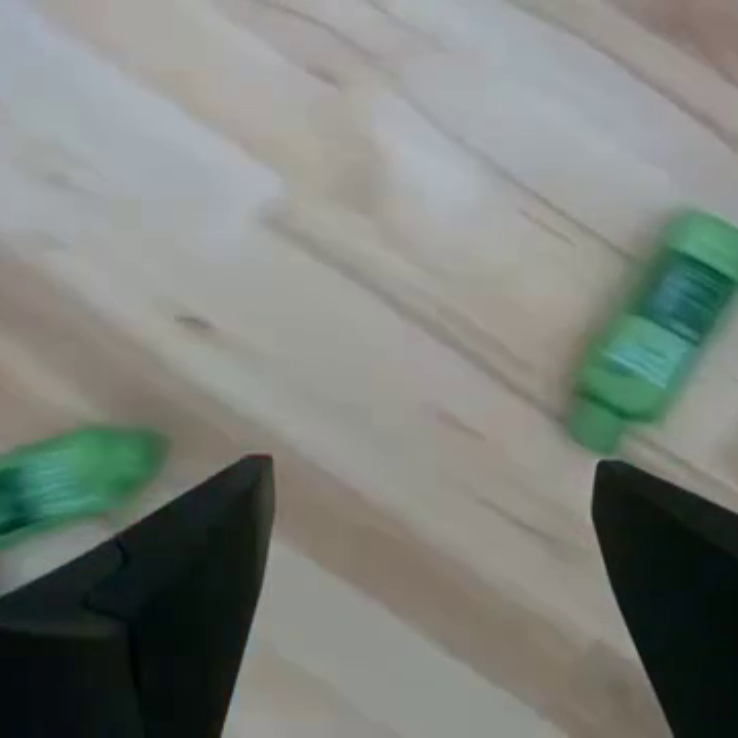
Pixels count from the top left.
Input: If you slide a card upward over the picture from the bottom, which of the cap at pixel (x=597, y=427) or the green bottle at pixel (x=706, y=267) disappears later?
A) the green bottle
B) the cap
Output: A) the green bottle
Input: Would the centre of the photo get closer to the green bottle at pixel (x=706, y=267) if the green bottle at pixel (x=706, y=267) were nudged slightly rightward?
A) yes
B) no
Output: B) no
